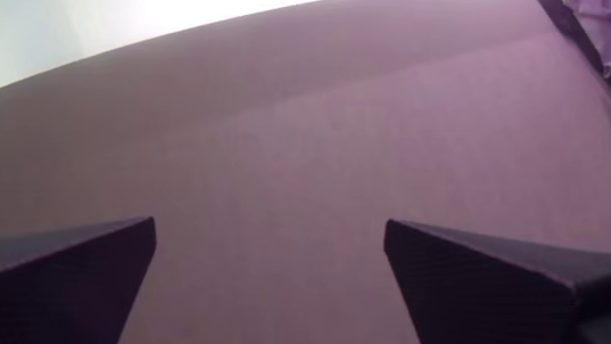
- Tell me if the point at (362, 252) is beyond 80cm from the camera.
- nope
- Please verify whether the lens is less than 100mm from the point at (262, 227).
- nope
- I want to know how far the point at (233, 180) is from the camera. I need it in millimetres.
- 328mm
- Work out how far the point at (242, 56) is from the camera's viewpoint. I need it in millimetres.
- 387mm
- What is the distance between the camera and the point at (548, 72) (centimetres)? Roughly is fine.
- 46cm
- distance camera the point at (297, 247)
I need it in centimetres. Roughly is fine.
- 31cm
